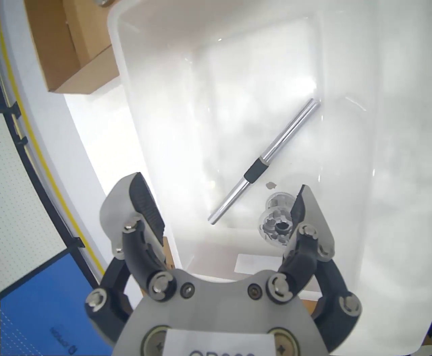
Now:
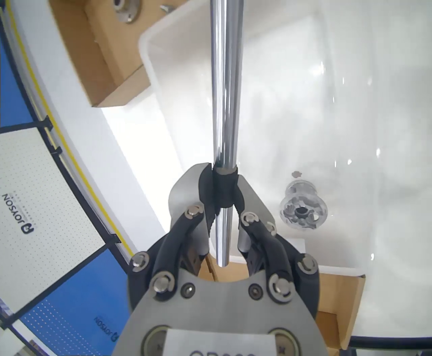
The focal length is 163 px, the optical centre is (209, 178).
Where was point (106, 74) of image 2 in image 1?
[72, 57]
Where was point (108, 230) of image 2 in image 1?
[71, 233]
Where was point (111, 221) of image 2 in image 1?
[75, 223]
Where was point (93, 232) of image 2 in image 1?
[54, 234]
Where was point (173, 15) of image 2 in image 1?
out of view
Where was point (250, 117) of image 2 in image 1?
[229, 121]
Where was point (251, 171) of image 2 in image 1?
[226, 180]
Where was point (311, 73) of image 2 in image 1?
[295, 81]
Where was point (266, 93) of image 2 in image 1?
[247, 98]
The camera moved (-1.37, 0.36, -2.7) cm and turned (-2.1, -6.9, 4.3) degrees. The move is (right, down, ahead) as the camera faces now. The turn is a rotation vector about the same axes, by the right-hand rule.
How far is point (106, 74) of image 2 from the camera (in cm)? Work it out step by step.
Match in image 1: (72, 57)
Lens distortion: too large to triangulate
Estimated depth ≈ 27.5 cm
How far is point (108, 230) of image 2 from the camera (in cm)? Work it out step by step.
Match in image 1: (71, 233)
Lens distortion: too large to triangulate
Estimated depth ≈ 144.8 cm
